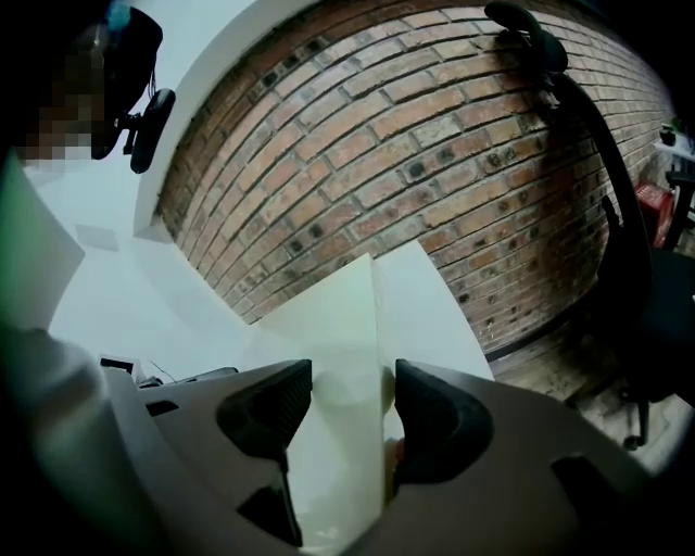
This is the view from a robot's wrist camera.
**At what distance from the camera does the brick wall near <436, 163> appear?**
roughly 31.1 centimetres

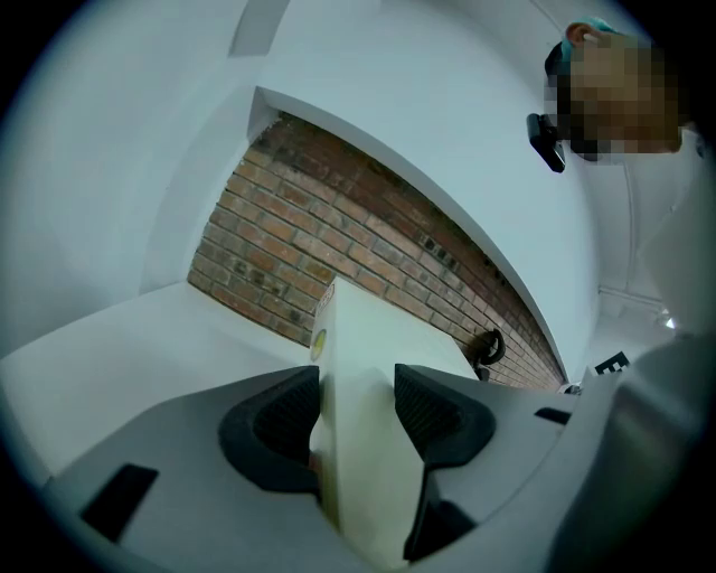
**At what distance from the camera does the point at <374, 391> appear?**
roughly 9.6 centimetres

